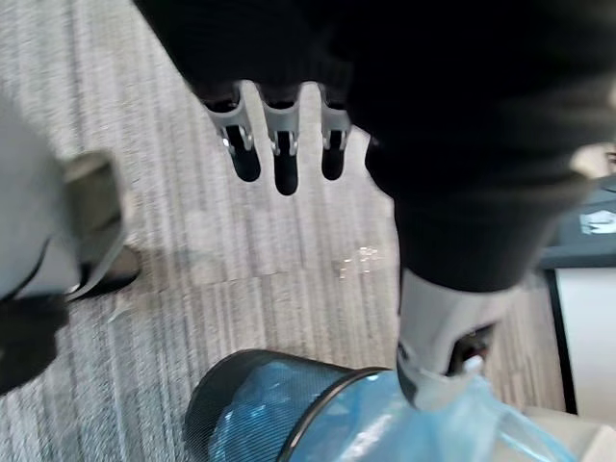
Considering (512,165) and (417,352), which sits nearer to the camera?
(512,165)

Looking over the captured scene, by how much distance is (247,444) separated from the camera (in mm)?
262

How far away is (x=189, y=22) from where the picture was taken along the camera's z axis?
0.05 meters

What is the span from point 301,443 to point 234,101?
22.4 cm

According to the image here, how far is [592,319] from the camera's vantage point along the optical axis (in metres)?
1.17

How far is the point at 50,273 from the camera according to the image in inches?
4.79

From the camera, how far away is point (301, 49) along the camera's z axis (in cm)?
5.5

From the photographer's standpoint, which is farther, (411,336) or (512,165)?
(411,336)

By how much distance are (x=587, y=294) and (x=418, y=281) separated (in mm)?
1562

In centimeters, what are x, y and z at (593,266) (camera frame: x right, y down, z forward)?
(90.9, 9.1, 95.4)

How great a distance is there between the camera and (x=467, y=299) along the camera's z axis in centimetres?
6.1

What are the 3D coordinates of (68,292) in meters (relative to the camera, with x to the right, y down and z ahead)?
(-0.118, 0.025, 0.137)

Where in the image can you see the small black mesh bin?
(227, 399)

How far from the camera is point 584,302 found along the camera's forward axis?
3.891 feet

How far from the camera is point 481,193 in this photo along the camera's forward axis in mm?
48

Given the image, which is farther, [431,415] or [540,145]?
[431,415]

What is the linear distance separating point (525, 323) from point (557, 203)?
126.2 centimetres

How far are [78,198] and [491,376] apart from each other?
102.4cm
